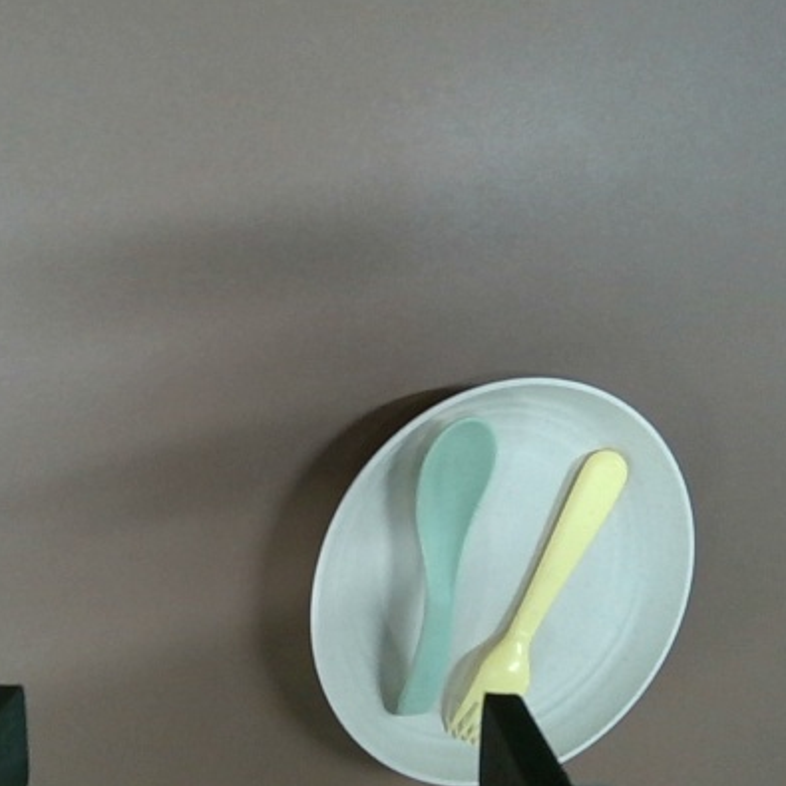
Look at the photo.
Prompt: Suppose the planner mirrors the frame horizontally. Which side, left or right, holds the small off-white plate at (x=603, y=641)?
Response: left

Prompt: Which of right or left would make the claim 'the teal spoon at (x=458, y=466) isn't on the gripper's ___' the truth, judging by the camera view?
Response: left

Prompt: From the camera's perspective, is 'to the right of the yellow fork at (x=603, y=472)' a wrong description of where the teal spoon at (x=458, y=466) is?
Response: yes

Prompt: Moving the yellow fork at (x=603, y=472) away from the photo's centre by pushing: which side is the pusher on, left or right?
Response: left

